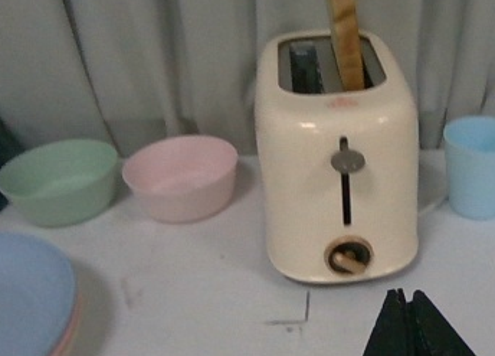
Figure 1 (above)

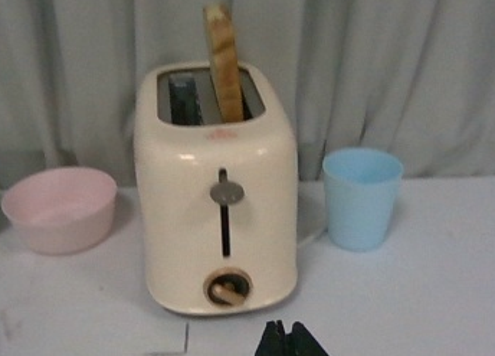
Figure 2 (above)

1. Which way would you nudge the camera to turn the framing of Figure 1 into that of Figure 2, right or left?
Right
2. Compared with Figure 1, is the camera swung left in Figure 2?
No
